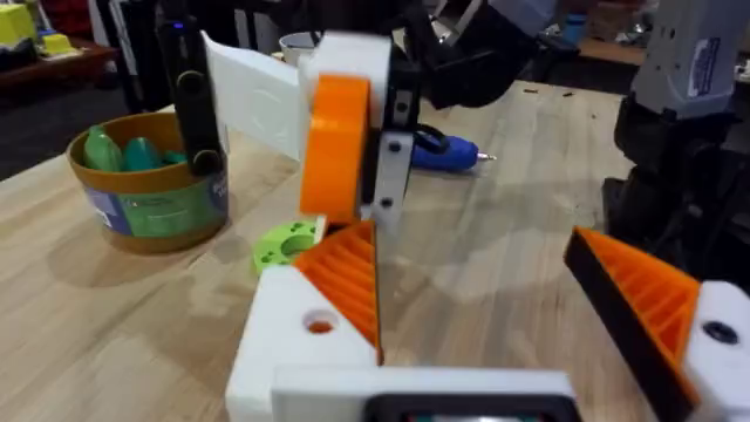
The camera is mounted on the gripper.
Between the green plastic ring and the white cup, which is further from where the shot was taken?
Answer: The white cup
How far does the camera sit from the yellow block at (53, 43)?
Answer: 53.1 inches
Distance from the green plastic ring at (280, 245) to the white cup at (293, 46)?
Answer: 23.7 inches
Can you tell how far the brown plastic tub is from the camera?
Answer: 15.5 inches
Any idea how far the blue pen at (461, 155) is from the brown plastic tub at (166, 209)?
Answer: 13.7 inches
